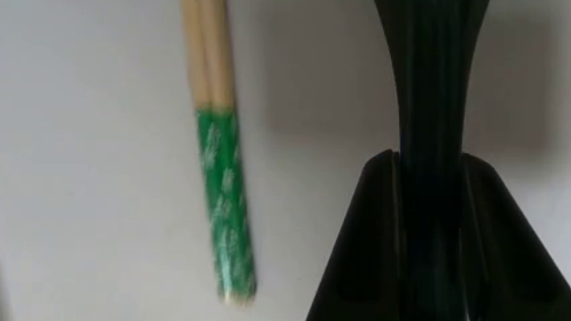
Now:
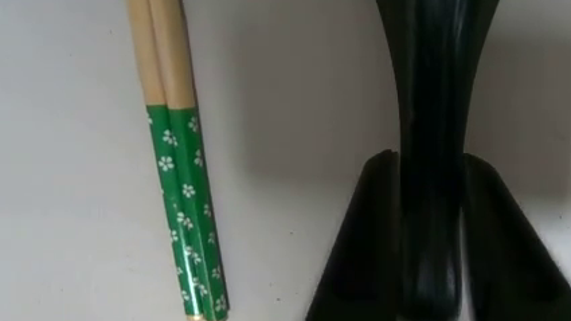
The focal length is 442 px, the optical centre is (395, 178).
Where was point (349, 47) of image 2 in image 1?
[372, 54]
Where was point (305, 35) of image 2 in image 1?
[334, 43]
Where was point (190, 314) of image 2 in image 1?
[221, 296]
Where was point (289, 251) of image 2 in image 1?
[313, 236]
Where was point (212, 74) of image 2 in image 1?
[251, 77]
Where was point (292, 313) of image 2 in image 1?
[314, 294]
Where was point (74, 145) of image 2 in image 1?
[125, 139]
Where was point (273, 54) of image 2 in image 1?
[305, 59]
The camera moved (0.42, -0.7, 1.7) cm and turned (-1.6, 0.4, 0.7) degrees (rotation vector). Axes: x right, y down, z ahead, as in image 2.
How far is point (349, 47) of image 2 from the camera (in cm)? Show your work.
Same point in image 1: (372, 54)
Lens distortion: small
Without the rotation = (372, 54) rotated by (1.6, -0.4, -0.7) degrees = (367, 41)
Parallax in x = 367 - 349 = 18 px
Pixels from centre = 367 - 395 = -28 px
Depth = (focal length * move right - pixels from centre * move ahead) / parallax = (442 * 0.42 - (-28) * 1.7) / 18 = (185.64 - (-47.6)) / 18 = 233.24 / 18 = 13.0 cm
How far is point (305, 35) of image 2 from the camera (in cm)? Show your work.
Same point in image 1: (334, 43)
Lens distortion: small
Without the rotation = (334, 43) rotated by (1.6, -0.4, -0.7) degrees = (329, 30)
Parallax in x = 329 - 305 = 24 px
Pixels from centre = 329 - 395 = -66 px
Depth = (focal length * move right - pixels from centre * move ahead) / parallax = (442 * 0.42 - (-66) * 1.7) / 24 = (185.64 - (-112.2)) / 24 = 297.84 / 24 = 12.4 cm
